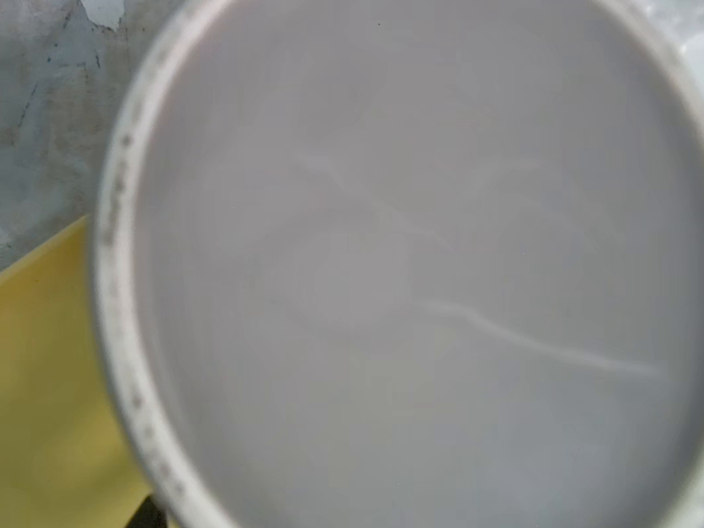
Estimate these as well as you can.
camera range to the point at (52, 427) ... 12.4 cm
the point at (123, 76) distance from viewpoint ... 14.8 cm
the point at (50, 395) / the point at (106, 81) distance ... 10.3 cm
